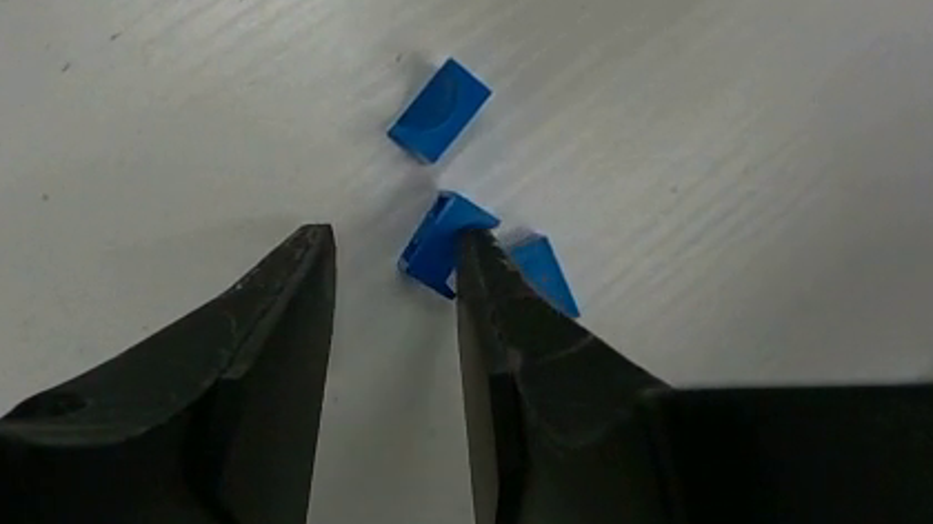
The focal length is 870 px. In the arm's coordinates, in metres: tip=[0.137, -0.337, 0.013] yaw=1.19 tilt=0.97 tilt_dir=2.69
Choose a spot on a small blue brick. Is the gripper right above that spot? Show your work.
Small blue brick: pixel (452, 96)
Spot straight below the gripper: (404, 245)
Gap right in the image ~ 0.008 m
Gap up in the image ~ 0.026 m
Image right, in the arm's axes = (cos(yaw), sin(yaw)) = (cos(1.19), sin(1.19)) = (0.372, 0.928)
Image up, in the arm's axes = (-sin(yaw), cos(yaw)) = (-0.928, 0.372)
Move = gap right * image right + gap up * image up = 0.008 * (0.372, 0.928) + 0.026 * (-0.928, 0.372) = (-0.021, 0.017) m
New position = tip + move = (0.137, -0.337) + (-0.021, 0.017) = (0.116, -0.320) m
Length of the move = sqrt((-0.021)**2 + 0.017**2) = 0.027 m
Lined up (within 0.02 m)? 0.027 >= 0.02, so no
